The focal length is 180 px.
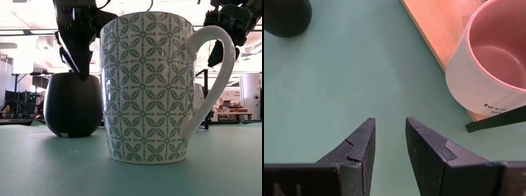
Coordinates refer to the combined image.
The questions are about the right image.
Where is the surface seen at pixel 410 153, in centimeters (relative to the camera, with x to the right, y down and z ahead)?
(0.8, 3.0, 9.8)

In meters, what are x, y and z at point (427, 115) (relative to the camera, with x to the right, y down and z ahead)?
(0.050, 0.027, 0.284)

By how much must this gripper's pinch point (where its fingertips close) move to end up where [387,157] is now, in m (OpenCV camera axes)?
(-0.012, 0.072, 0.160)

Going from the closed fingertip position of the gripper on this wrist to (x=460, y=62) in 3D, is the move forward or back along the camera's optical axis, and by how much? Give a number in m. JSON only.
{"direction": "forward", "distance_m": 0.064}

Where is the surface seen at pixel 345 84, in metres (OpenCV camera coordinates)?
(-0.088, -0.024, 0.309)

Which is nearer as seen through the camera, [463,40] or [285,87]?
[463,40]

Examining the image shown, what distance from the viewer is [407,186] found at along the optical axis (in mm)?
256

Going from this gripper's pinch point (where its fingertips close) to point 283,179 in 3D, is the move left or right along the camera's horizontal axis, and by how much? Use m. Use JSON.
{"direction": "left", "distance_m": 0.021}

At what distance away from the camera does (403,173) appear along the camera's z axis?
261 mm

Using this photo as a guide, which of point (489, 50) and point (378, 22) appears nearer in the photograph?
point (489, 50)

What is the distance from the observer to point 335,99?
0.30m

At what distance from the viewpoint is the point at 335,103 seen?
0.30 m

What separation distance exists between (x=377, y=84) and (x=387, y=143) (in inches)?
3.96

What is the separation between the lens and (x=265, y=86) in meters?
0.32

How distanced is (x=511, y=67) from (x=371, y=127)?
0.696 feet

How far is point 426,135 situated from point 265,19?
13.03 inches

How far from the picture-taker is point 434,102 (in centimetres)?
28.9

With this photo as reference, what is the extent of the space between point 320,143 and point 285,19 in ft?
0.72

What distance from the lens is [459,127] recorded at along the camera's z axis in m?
0.28

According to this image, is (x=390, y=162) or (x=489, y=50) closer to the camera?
(x=489, y=50)

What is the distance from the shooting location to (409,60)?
0.31 metres

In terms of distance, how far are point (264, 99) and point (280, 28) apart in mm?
135

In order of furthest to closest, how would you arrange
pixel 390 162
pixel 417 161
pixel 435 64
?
pixel 435 64 > pixel 390 162 > pixel 417 161

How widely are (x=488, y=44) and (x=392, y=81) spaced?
0.481 feet

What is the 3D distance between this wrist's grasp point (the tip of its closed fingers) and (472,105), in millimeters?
124

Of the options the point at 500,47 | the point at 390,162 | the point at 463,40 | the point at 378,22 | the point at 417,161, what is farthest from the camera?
the point at 378,22

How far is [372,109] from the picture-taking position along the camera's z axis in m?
0.29
